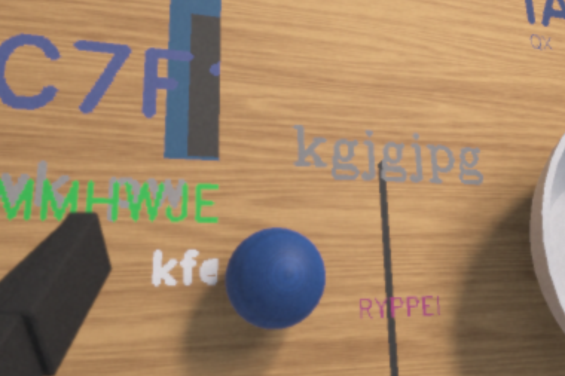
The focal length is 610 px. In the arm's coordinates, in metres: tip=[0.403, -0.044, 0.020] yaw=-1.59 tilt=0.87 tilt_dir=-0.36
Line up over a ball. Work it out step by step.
Ball: pixel (275, 278)
Going straight down, the gripper lands at: (272, 271)
Error right in the picture ≈ 0.001 m
Error up in the picture ≈ -0.002 m
Picture right, in the arm's axes = (cos(yaw), sin(yaw)) = (cos(-1.59), sin(-1.59)) = (-0.019, -1.000)
Picture up, in the arm's axes = (-sin(yaw), cos(yaw)) = (1.000, -0.019)
Move = error right × picture right + error up × picture up = 0.001 × (-0.019, -1.000) + (-0.002) × (1.000, -0.019) = (-0.002, -0.001) m
New position = tip + move = (0.403, -0.044) + (-0.002, -0.001) = (0.401, -0.045) m
Distance to move = √((-0.002)² + (-0.001)²) = 0.002 m
Already lined up (within 0.02 m)? 0.002 < 0.02, so yes
